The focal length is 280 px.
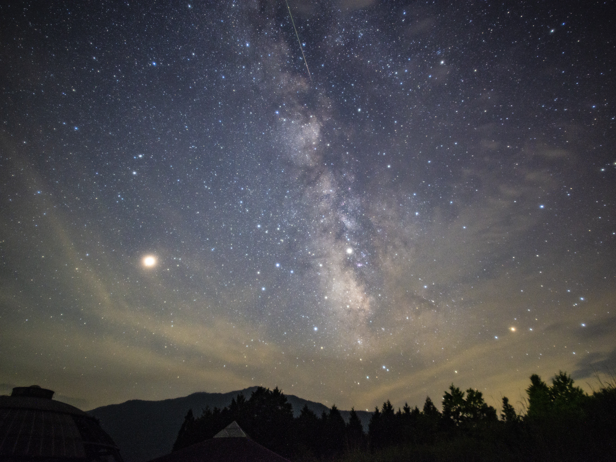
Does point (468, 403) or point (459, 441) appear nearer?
point (459, 441)

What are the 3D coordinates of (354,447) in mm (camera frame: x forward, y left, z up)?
(15541, -2625, -12504)

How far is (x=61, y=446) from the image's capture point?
14548 millimetres

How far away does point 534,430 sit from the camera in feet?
26.5

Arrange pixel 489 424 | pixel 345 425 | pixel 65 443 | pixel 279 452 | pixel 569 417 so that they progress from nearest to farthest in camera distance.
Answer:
pixel 569 417, pixel 489 424, pixel 65 443, pixel 279 452, pixel 345 425

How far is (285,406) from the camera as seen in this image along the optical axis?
133ft

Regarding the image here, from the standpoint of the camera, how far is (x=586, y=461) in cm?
617

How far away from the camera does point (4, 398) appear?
16397 mm

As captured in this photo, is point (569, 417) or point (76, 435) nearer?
point (569, 417)

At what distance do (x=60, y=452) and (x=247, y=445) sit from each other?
33.0ft

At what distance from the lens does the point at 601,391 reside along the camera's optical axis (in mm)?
7956

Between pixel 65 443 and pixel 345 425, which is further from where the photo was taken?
pixel 345 425

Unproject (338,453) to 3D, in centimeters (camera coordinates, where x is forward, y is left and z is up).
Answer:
(3214, -361, -2647)

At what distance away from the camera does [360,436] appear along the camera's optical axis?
121 ft

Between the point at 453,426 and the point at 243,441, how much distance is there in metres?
39.2

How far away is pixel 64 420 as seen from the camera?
53.4 feet

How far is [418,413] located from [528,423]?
45.6 metres

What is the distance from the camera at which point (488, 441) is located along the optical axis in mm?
9908

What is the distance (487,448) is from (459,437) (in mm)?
4389

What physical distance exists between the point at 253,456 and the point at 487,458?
905 cm

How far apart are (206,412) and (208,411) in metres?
0.78

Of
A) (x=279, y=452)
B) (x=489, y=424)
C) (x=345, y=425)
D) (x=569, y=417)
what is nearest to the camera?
(x=569, y=417)

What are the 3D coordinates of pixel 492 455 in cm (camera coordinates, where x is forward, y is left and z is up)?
(854, -579, -716)
